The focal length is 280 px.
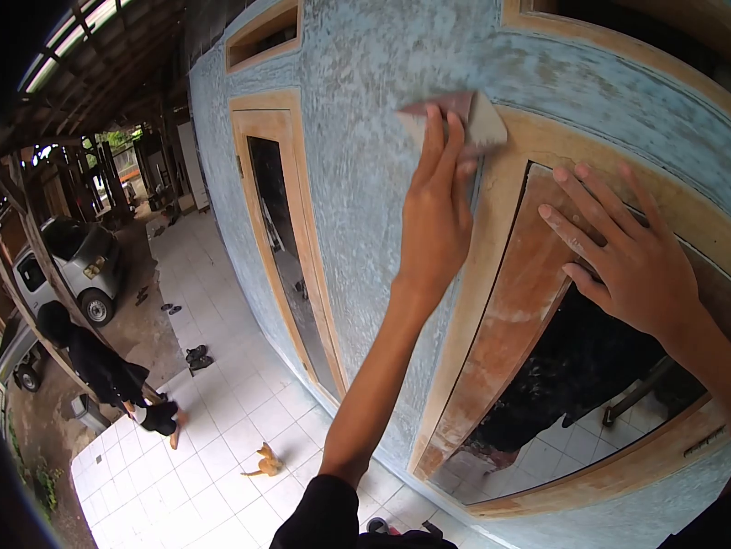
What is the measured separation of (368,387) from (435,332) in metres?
0.185

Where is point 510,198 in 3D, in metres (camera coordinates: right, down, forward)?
(0.136, -0.074, 0.235)

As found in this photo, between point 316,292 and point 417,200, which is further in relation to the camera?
point 316,292

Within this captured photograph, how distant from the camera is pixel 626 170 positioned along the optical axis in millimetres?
131

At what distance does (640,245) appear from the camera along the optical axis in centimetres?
12.9

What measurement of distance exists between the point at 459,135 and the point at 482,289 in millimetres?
181

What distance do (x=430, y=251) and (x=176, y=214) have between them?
6.641m

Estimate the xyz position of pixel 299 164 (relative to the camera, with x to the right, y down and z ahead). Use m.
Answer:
(-0.133, -0.211, 0.507)

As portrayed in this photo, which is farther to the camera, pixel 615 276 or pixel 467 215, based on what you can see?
pixel 467 215

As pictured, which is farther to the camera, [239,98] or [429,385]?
[239,98]

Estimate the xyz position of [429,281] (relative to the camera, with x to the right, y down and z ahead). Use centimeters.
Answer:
(5.6, 0.6, 24.4)

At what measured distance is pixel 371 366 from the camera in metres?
0.282

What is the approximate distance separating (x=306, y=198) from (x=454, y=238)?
1.298 ft

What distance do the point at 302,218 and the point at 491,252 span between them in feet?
1.440

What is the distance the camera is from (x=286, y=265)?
904 millimetres

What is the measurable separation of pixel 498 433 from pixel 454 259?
3.607 feet

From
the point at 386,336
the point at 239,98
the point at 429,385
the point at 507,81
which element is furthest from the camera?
the point at 239,98

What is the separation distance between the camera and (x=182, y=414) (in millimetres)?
1872

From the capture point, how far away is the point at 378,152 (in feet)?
1.097

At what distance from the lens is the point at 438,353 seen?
44.7 centimetres

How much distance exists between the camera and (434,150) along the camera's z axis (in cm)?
23.1

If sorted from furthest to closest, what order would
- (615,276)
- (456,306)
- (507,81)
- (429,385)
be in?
(429,385)
(456,306)
(507,81)
(615,276)

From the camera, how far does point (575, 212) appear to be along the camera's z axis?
18.8cm
